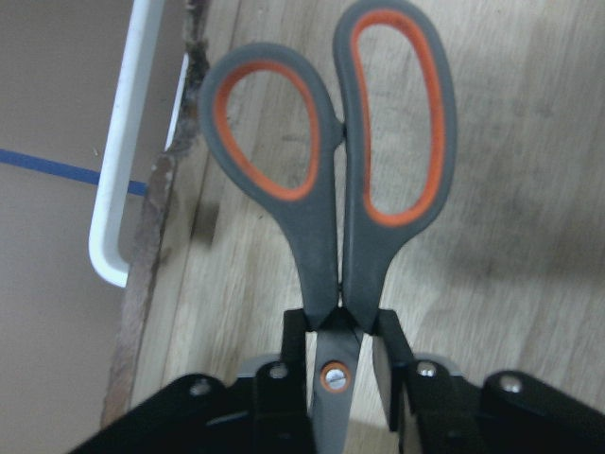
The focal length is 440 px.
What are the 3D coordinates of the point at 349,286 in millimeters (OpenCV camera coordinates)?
(13, 19, 138)

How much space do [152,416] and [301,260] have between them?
60 millimetres

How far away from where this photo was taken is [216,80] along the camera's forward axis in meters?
0.131

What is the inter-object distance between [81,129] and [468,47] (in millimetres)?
271

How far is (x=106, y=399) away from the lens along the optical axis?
16.4cm

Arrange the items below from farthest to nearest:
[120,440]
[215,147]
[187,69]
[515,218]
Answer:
[515,218]
[187,69]
[215,147]
[120,440]

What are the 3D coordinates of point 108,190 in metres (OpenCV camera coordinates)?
(-0.088, -0.016, 0.194)

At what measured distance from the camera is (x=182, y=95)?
0.167m

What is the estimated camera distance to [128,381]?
0.163m

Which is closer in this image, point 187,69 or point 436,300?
point 187,69

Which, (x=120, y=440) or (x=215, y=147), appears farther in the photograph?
(x=215, y=147)

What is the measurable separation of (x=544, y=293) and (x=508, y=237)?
3.2 centimetres

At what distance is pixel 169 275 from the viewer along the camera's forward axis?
17.2 centimetres

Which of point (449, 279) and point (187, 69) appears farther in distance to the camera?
point (449, 279)

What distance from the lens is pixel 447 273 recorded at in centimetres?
21.5

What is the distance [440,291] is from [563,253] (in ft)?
0.204

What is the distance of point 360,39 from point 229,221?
4.40 inches

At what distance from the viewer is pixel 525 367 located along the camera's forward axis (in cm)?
21.4

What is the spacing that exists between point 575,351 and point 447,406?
0.523ft

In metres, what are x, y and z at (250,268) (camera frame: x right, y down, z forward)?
(-0.029, 0.022, 0.226)

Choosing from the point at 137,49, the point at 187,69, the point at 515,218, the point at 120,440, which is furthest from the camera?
the point at 515,218

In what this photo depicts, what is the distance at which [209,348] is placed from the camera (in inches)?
8.55

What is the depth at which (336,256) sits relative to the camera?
13.6cm
